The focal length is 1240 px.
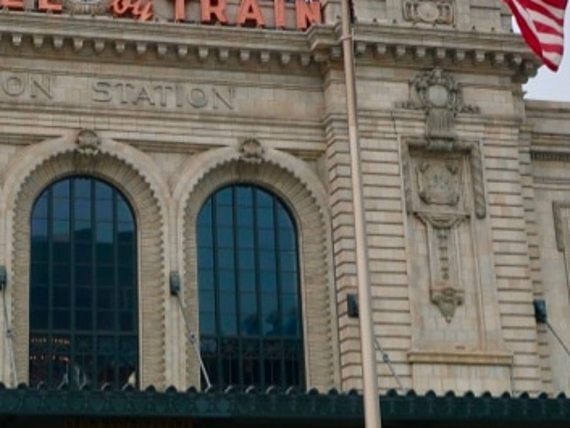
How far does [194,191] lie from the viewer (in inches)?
1448

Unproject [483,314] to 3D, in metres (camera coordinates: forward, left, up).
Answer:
(37.13, -5.68, -2.91)

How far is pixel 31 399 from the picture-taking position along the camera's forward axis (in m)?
28.5

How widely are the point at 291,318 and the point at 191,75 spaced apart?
791cm

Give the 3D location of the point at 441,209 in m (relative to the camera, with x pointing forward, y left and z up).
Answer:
(37.94, -4.58, 0.14)

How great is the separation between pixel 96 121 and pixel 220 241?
16.9ft

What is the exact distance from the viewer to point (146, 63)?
37.1 m

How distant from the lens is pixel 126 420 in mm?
30533

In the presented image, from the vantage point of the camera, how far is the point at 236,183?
37.7 metres

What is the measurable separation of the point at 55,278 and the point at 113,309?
190 cm

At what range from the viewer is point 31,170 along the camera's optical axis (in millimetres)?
35110

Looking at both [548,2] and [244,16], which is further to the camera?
[244,16]

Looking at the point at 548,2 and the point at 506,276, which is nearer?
the point at 548,2

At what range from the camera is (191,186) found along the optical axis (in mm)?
36424

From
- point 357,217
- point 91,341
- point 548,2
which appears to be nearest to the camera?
point 357,217

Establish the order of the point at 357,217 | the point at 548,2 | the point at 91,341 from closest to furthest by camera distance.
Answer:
the point at 357,217
the point at 548,2
the point at 91,341

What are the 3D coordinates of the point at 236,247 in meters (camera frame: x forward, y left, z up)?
(37.30, 1.46, -1.01)

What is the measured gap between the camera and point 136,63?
37.0 meters

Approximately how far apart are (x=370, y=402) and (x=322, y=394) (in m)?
11.5

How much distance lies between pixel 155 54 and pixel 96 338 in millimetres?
8705

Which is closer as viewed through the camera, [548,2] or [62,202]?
[548,2]

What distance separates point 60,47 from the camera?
3605 centimetres

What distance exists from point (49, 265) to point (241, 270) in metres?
5.79
